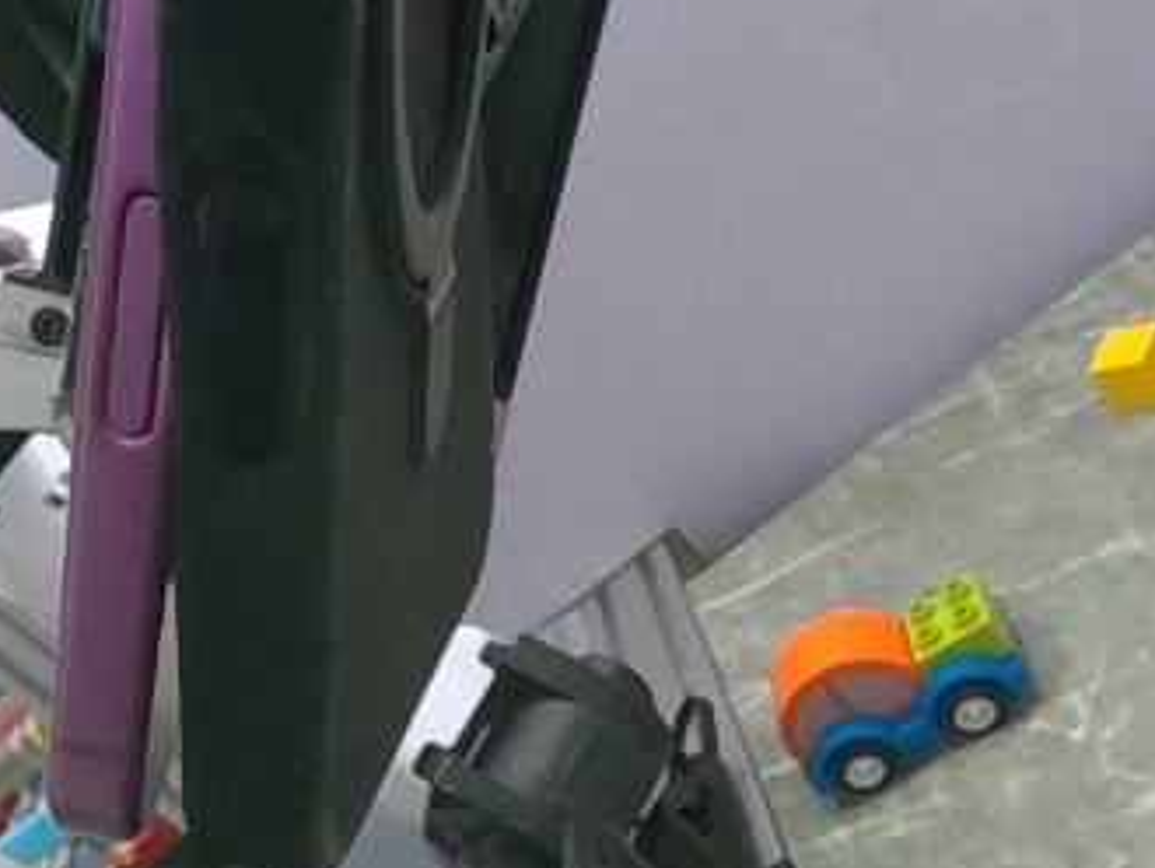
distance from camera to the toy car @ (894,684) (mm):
581
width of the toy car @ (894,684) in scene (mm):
61
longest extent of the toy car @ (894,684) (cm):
9.5
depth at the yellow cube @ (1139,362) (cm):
62.4
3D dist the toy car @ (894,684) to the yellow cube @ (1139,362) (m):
0.180
